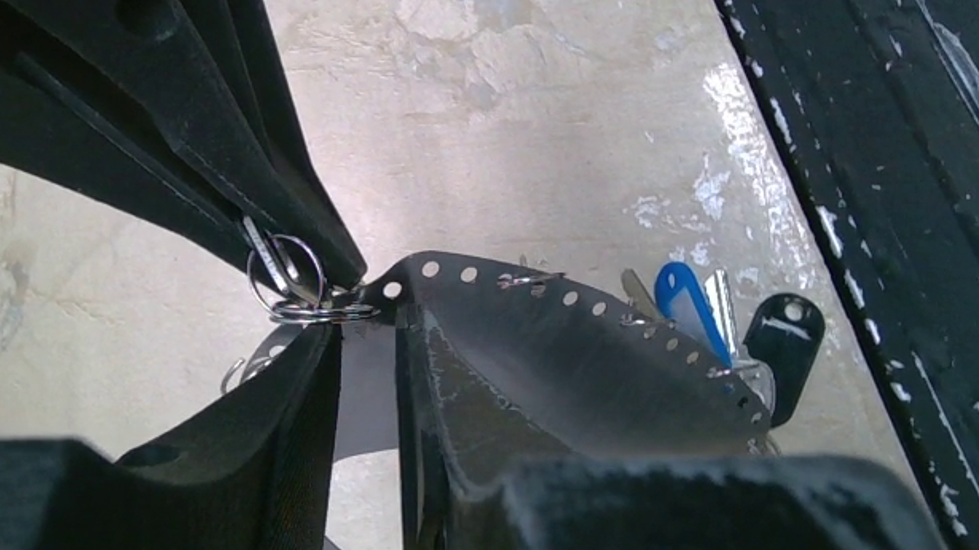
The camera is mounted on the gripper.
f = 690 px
The lateral move that lines the hand up with the black-headed key at (783, 335) is 13.6 cm right.
The distance from the fingertips to the blue-headed key at (684, 300) is 14.2 cm.
In this image, the depth of the black-headed key at (783, 335) is roughly 23.6 cm.
